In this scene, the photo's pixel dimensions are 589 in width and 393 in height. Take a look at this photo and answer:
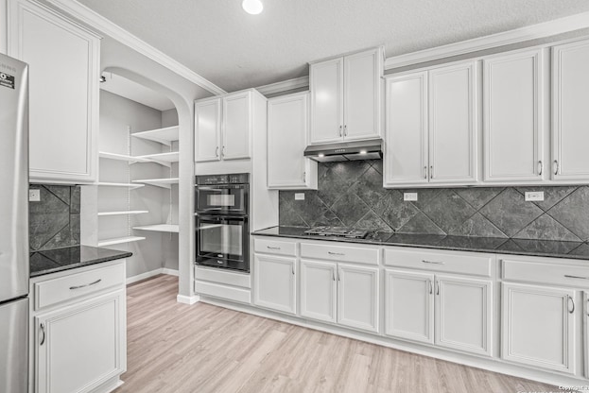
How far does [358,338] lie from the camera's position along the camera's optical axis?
2409mm

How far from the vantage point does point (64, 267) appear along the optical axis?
58.5 inches

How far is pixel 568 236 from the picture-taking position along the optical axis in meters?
2.21

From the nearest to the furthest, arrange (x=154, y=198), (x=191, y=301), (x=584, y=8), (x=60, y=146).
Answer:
1. (x=60, y=146)
2. (x=584, y=8)
3. (x=191, y=301)
4. (x=154, y=198)

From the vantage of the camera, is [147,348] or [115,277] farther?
[147,348]

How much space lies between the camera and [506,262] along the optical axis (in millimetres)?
1884

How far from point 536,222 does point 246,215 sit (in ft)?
8.93

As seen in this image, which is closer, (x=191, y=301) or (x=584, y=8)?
(x=584, y=8)

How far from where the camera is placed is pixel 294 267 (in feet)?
8.65

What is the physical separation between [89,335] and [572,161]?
11.7ft

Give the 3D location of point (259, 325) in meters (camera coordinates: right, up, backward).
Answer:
(-0.36, -1.32, -2.69)

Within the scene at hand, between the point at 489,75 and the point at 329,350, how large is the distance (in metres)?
2.70

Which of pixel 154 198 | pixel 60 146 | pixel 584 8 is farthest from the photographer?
pixel 154 198

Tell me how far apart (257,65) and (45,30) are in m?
1.76

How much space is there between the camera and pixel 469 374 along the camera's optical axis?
195 centimetres

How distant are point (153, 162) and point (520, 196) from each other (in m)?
4.67

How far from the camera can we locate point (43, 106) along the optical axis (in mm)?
1644

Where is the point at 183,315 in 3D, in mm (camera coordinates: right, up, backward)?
(-1215, -1301, -2891)

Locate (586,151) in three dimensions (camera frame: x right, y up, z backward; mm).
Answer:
(2182, 337, -1945)

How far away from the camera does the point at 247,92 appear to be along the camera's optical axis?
2.92 m

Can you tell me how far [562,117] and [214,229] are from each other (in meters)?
3.31

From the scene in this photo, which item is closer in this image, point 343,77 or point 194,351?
point 194,351

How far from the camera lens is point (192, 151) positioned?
3220mm
